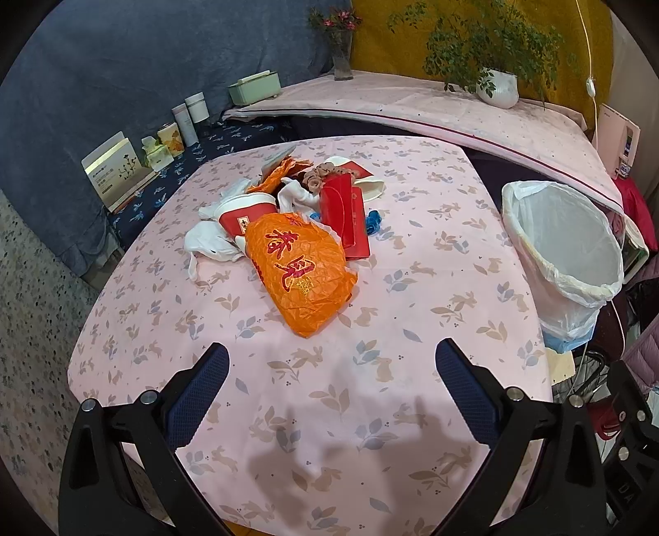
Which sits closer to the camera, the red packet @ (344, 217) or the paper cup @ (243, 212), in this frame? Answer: the red packet
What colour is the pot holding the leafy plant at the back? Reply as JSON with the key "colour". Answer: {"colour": "white"}
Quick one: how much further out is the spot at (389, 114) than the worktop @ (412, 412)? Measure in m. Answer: around 0.412 m
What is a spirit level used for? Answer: Checking whether a surface is level
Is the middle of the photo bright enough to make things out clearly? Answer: Yes, the middle is evenly lit and easy to see.
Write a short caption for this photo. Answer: Pile of rubbish on a patterned table
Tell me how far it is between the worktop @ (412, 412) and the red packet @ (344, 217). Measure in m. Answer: around 0.222 m
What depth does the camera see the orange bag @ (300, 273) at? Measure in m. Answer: around 0.303 m
